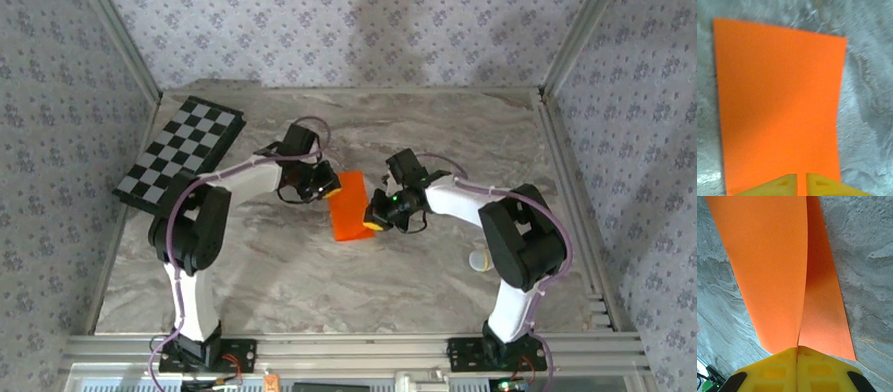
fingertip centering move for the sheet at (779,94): left: 14 mm; up: 31 mm
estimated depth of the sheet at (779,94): 119 mm
